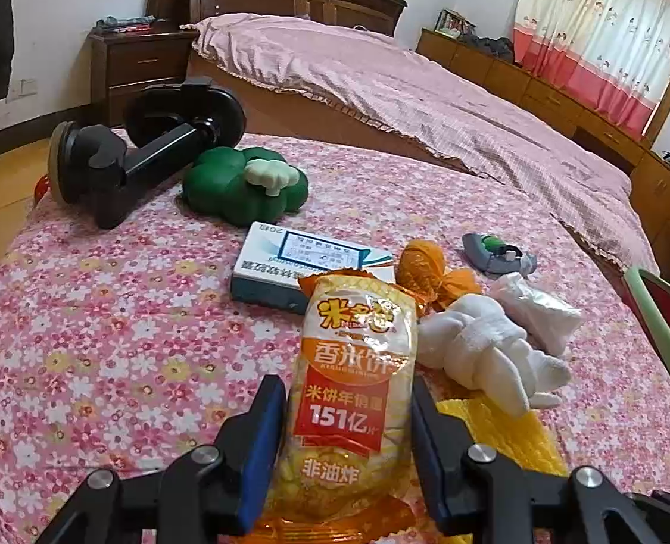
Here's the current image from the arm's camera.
Any idea how far the spot at pixel 273,113 is from the spot at pixel 548,65 in m? -> around 2.78 m
Less than 1 m from the camera: is that where the spot at pixel 520,81 is? -> no
Estimate the true distance between the spot at pixel 380,303 and the spot at pixel 600,224. Report lengths in m. -> around 0.85 m
Can you tell me whether the spot at pixel 143,65 or the spot at pixel 516,37 is closer to the camera? -> the spot at pixel 143,65
